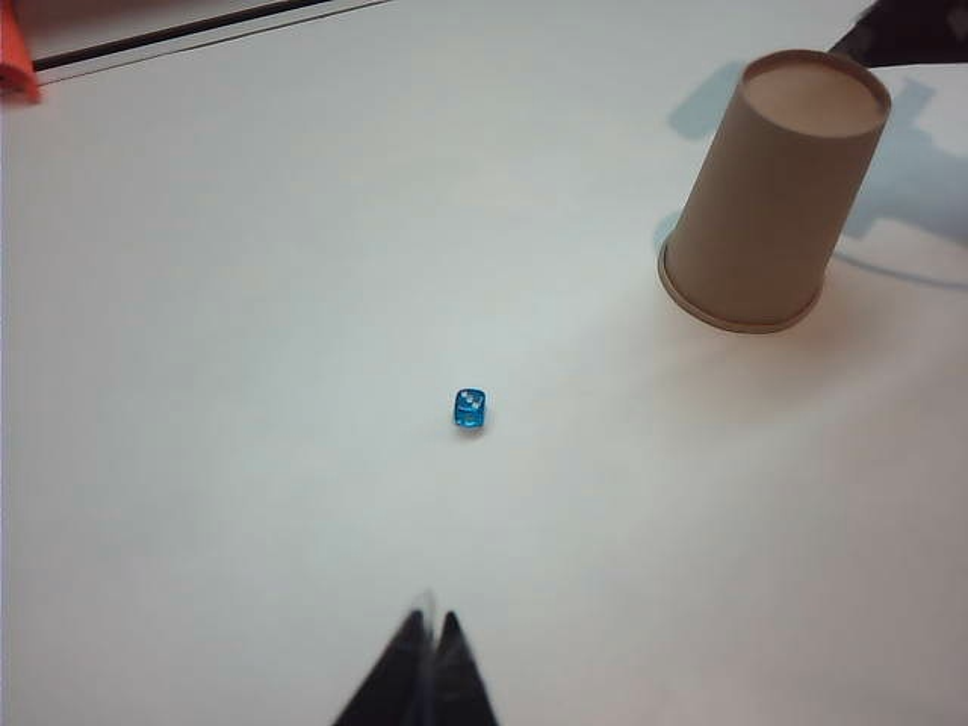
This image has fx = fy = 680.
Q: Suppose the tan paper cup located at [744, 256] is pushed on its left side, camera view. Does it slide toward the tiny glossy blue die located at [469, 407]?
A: no
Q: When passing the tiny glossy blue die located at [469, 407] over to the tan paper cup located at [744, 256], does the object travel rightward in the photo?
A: yes
